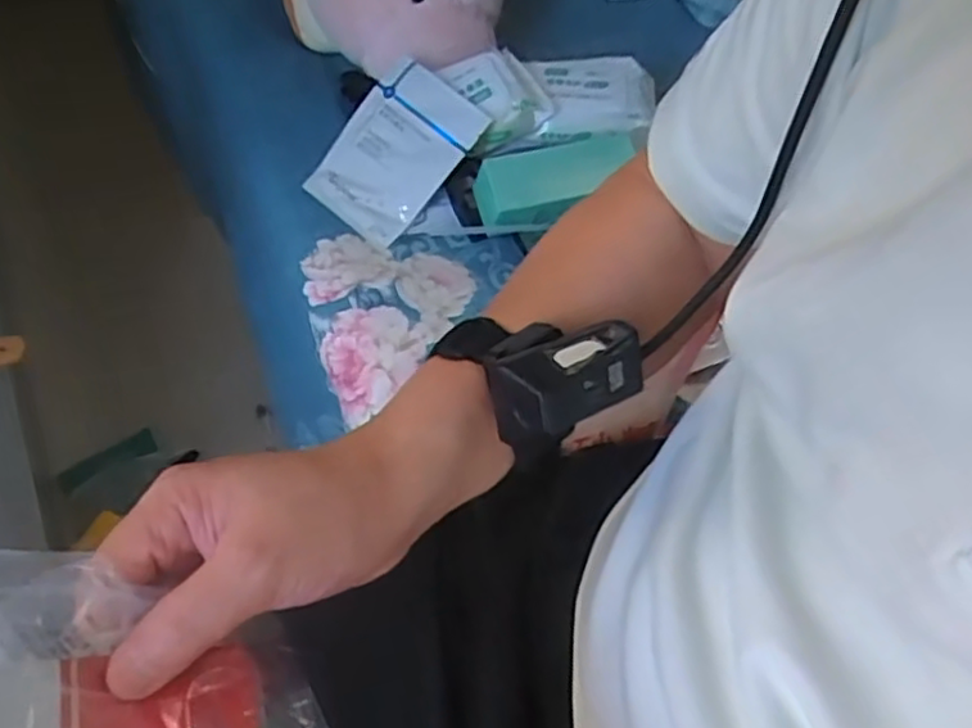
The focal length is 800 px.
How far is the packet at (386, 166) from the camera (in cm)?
74.5
